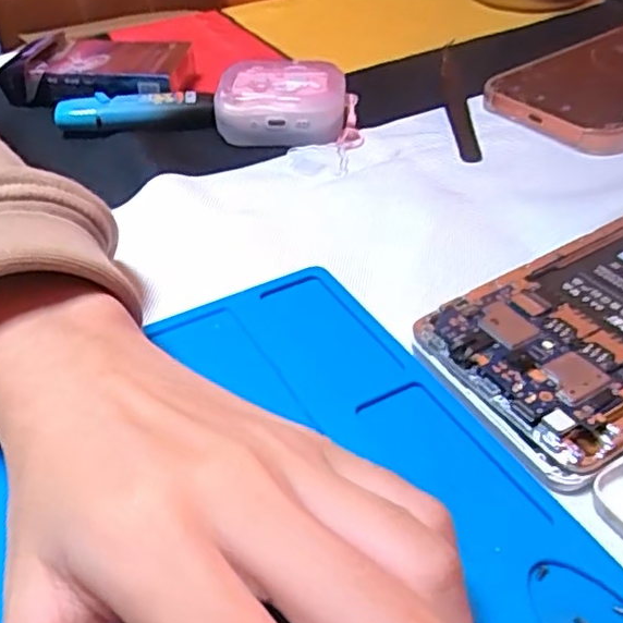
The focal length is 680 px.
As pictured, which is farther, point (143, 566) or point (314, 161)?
point (314, 161)

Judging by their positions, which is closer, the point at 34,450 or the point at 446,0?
the point at 34,450

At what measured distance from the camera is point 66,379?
0.17m

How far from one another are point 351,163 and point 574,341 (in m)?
0.16

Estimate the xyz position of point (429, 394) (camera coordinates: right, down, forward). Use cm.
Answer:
(3.7, 2.6, 21.5)

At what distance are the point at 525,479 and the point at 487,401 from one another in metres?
0.03

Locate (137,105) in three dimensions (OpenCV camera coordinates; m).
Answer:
(-0.093, -0.110, 0.362)

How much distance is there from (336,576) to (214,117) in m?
0.29

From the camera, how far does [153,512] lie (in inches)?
4.51

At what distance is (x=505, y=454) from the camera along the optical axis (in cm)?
19.6

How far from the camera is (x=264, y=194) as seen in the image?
1.019 ft

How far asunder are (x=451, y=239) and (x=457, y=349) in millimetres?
89

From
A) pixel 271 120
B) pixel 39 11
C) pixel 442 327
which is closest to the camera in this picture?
pixel 442 327

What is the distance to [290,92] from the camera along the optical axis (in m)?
0.34

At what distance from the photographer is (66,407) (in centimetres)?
16.2

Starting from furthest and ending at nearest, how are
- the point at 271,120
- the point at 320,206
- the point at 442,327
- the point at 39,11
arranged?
1. the point at 39,11
2. the point at 271,120
3. the point at 320,206
4. the point at 442,327

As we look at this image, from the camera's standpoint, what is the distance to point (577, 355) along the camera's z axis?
0.21 metres

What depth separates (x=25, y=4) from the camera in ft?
3.67

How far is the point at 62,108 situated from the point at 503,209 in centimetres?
23.1

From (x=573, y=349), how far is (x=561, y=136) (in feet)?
0.56

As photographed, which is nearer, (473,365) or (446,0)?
(473,365)

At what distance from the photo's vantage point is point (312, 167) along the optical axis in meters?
0.33

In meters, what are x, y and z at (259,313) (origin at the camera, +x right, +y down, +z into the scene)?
(-0.019, 0.001, 0.248)
